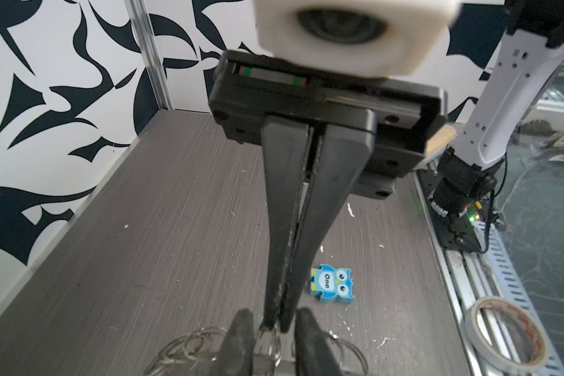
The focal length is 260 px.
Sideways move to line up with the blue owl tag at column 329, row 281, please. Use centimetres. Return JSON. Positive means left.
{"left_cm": -9.7}
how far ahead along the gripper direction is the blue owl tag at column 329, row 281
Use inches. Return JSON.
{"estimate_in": 9.8}
